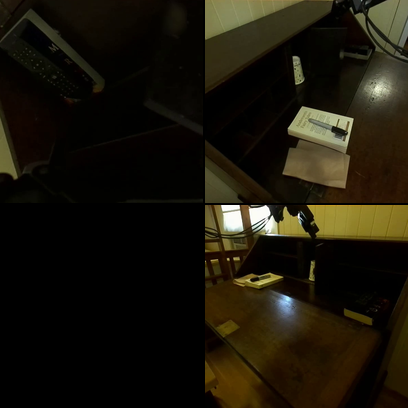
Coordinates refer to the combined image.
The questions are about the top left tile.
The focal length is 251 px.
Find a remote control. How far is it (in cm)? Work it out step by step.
Pixel: (40, 68)
Edges: (9, 45), (83, 97)
Span in the image = sqrt((83 - 9)**2 + (97 - 45)**2) = 90 px
True span ~ 16.4 cm
Depth = focal length * true span / span in the image = 251 * 16.4 / 90 = 45.7 cm
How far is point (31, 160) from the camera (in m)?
0.511
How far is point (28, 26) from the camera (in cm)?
42.1
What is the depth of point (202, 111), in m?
0.201
